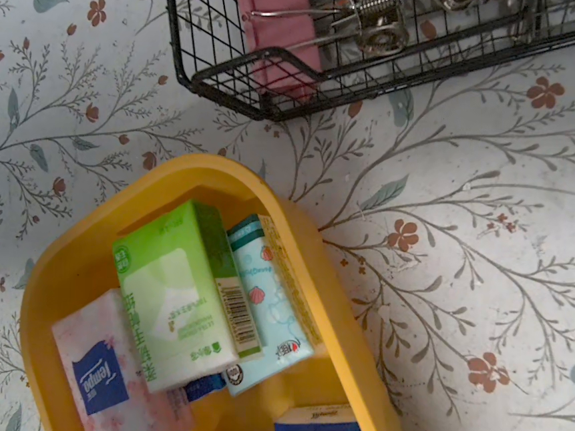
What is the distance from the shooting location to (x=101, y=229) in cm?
24.2

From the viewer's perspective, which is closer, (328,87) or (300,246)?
(300,246)

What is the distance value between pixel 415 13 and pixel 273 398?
0.687 ft

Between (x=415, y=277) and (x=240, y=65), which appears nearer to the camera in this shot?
(x=240, y=65)

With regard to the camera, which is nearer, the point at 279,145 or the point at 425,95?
the point at 425,95

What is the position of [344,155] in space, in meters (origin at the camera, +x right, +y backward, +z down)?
(0.033, -0.252, -0.030)

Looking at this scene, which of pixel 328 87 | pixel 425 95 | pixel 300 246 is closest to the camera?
pixel 300 246

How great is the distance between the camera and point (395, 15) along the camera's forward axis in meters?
0.205

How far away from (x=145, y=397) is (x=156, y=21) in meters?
0.218

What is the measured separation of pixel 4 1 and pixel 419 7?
0.314 m

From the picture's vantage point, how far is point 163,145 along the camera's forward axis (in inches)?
12.20

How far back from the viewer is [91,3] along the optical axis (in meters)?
0.345

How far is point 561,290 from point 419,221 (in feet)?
0.250

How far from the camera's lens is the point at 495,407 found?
20.5 centimetres

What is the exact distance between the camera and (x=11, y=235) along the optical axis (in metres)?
0.371

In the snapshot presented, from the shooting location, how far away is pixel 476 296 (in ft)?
0.701

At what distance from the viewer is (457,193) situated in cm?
22.2

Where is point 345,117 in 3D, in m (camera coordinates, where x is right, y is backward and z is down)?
(0.034, -0.253, -0.050)

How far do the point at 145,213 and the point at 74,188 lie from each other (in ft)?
0.415

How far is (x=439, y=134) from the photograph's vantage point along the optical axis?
0.749 ft

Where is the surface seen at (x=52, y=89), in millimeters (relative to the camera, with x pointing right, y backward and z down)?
(-161, -358, -80)

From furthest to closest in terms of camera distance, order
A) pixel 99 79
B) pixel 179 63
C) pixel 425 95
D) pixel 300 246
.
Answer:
pixel 99 79 → pixel 425 95 → pixel 179 63 → pixel 300 246

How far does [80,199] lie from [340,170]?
0.193 meters
